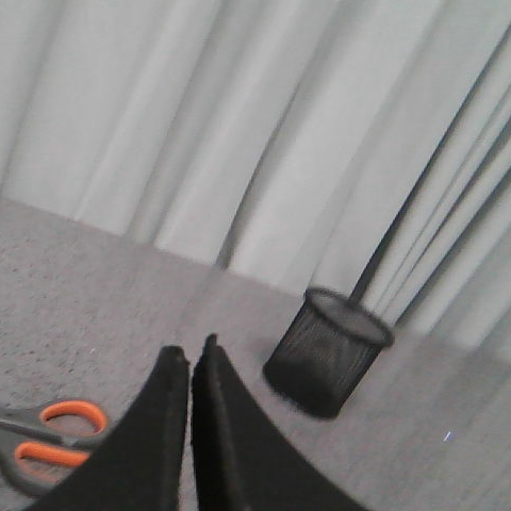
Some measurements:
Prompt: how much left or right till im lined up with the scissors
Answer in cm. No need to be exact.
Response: About 10 cm left.

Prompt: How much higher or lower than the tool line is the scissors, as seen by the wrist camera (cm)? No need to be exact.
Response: Move 15 cm down.

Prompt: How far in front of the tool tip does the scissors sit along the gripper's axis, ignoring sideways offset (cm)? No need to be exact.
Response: Close to 15 cm.

